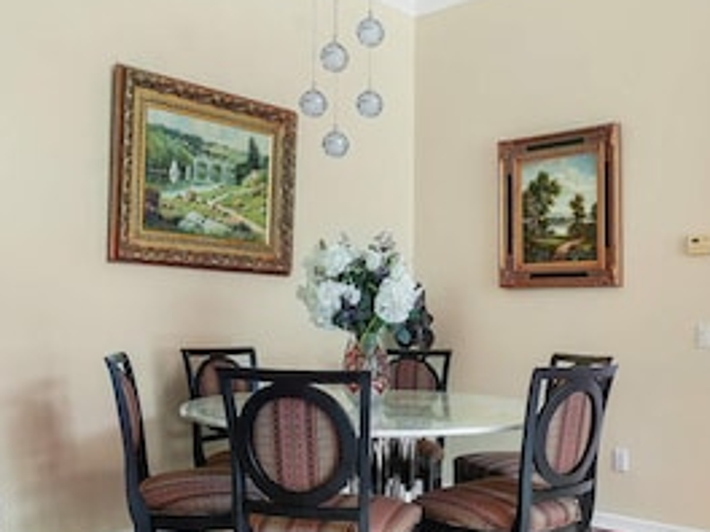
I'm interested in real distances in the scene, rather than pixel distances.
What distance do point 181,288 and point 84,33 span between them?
129 centimetres

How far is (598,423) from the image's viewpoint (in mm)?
3017

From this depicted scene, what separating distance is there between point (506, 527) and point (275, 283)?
91.8 inches

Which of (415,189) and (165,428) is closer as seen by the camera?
(165,428)

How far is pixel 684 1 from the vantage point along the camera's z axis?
4.33 meters

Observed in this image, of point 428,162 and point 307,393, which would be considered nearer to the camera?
point 307,393

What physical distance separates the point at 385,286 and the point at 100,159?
1.68 m

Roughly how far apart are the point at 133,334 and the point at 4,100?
47.1 inches

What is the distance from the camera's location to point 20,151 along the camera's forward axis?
3.82 metres

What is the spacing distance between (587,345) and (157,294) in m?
2.36

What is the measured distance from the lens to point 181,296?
4.35 metres

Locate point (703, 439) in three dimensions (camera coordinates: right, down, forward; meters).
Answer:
(1.78, 0.89, 4.09)

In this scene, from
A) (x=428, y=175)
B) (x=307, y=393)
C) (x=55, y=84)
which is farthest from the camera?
(x=428, y=175)

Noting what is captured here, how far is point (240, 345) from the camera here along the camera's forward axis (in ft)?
15.1

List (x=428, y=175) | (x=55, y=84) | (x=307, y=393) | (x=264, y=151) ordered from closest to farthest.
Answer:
1. (x=307, y=393)
2. (x=55, y=84)
3. (x=264, y=151)
4. (x=428, y=175)

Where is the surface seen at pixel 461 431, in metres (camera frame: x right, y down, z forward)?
(0.37, 0.57, 2.81)

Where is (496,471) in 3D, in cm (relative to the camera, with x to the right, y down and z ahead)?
(64, 93, 364)

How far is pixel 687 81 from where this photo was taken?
4.30 m

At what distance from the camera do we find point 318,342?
4977 mm

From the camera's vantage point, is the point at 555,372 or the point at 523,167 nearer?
the point at 555,372

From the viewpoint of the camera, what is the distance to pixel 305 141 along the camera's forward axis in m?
4.98

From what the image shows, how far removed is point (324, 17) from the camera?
5.13 metres

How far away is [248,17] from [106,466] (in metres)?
2.52
